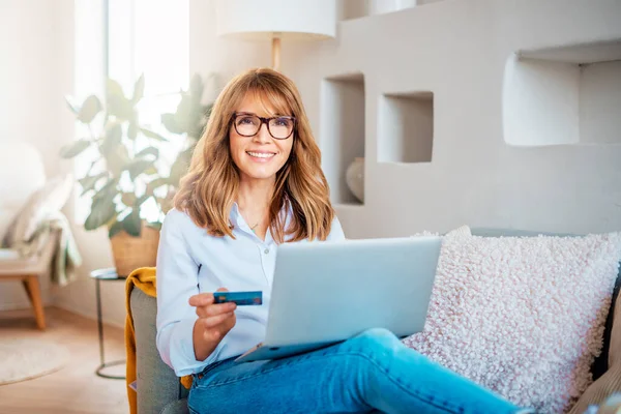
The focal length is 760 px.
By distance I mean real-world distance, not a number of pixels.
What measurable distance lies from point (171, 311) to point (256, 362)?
21 cm

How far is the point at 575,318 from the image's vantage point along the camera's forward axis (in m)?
1.43

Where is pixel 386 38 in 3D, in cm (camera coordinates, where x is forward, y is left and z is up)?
(239, -24, 53)

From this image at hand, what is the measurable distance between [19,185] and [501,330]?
12.5ft

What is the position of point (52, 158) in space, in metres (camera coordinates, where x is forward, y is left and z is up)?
(4.93, 1.67, 0.31)

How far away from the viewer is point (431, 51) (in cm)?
224

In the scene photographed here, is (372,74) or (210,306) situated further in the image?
(372,74)

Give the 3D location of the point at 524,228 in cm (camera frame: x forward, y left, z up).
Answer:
(200, -56, -6)

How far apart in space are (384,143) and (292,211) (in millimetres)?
777

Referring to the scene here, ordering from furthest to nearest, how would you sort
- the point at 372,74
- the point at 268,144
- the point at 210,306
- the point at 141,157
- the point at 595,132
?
the point at 141,157 > the point at 372,74 > the point at 595,132 > the point at 268,144 > the point at 210,306

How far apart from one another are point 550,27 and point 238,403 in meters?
1.19

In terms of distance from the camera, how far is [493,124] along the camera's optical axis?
6.77 feet

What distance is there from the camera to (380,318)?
1.34 meters

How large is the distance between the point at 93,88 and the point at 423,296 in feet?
12.2

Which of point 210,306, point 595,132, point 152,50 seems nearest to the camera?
point 210,306

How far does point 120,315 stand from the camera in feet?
13.9

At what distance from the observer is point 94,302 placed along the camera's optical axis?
455 centimetres

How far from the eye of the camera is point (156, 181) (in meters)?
3.17

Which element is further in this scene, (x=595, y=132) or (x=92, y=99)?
(x=92, y=99)

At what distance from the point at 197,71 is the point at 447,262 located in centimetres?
219

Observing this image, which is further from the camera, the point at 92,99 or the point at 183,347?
the point at 92,99

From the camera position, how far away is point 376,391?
4.20 feet

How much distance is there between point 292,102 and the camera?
170cm
